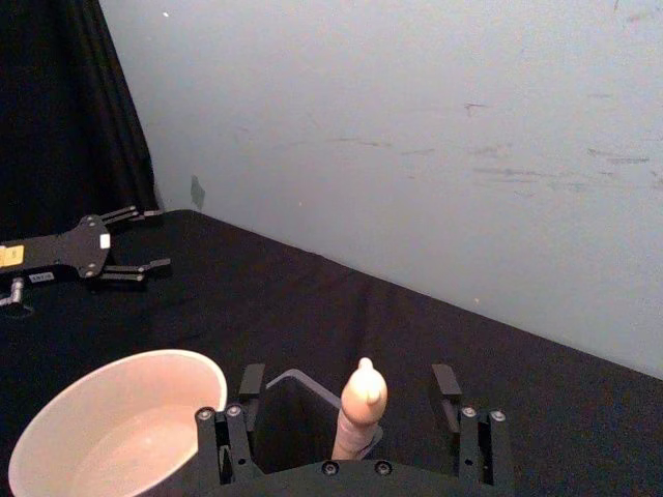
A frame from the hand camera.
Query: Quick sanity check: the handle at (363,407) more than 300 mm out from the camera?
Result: no
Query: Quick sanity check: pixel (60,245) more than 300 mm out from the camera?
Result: yes
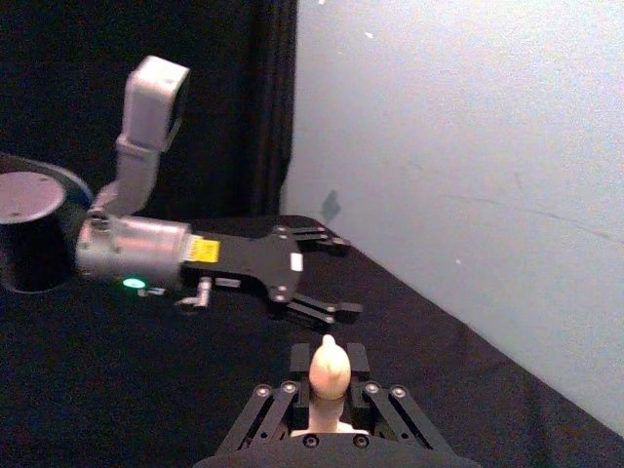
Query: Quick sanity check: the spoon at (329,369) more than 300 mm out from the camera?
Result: no
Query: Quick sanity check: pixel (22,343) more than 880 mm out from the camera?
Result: no
